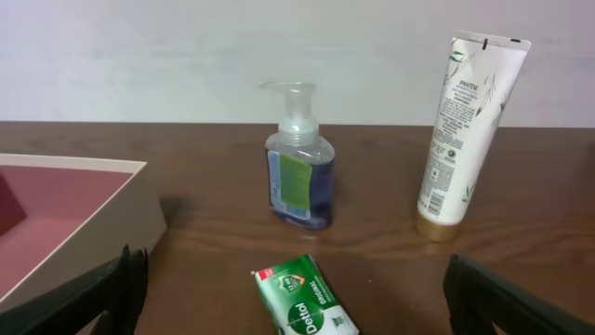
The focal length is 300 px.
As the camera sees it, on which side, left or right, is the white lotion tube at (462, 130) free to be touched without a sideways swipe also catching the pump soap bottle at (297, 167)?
Right
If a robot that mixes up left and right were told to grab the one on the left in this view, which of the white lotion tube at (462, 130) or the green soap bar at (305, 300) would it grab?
The white lotion tube
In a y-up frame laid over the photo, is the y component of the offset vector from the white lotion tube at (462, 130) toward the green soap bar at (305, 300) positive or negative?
Negative
